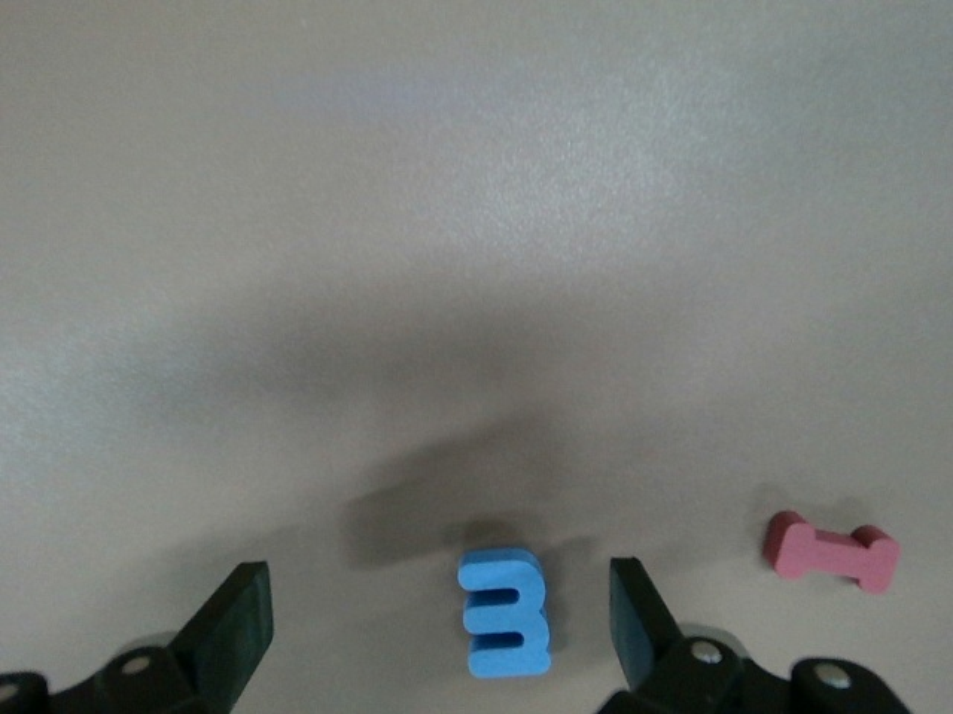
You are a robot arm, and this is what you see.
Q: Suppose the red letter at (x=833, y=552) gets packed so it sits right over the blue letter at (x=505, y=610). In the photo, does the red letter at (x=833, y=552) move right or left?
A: left
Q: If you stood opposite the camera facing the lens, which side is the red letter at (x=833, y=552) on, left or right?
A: left
